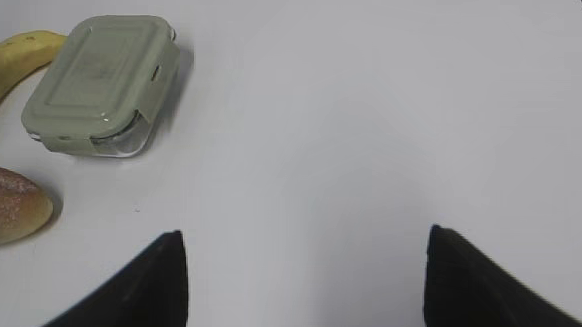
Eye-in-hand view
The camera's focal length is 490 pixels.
Query: how far do I still have to push forward to be even with the bread at <20, 208>
(in centimeters) Reply in plain English.
Result: The bread at <20, 208> is 23.1 centimetres ahead.
Query: Looking down from my wrist, is the bread at <20, 208> off to my left?
Result: Yes.
